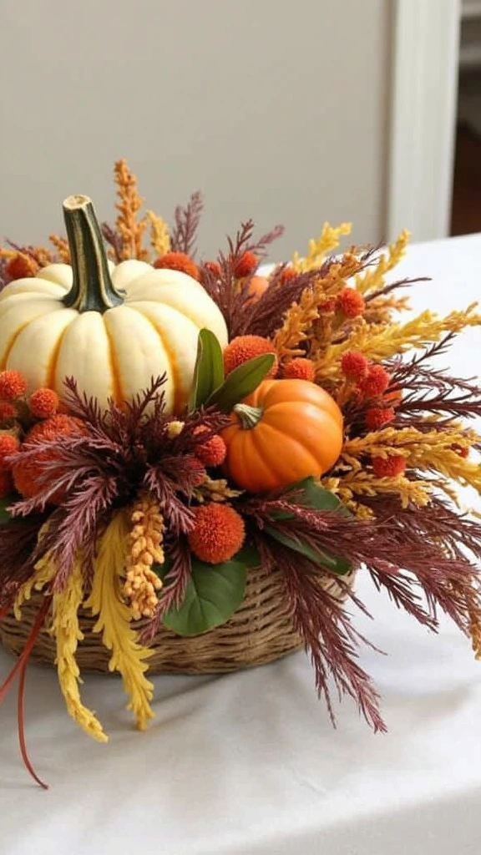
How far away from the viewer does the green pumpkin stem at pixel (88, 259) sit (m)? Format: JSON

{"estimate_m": 1.069}

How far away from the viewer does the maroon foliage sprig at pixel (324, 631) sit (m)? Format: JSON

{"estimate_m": 1.003}

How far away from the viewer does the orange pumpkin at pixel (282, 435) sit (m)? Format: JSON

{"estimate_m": 1.011}

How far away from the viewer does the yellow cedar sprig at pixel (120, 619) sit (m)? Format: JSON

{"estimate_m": 0.989}

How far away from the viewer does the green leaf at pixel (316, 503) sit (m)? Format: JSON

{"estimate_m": 1.005}

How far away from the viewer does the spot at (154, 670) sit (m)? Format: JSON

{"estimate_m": 1.082}

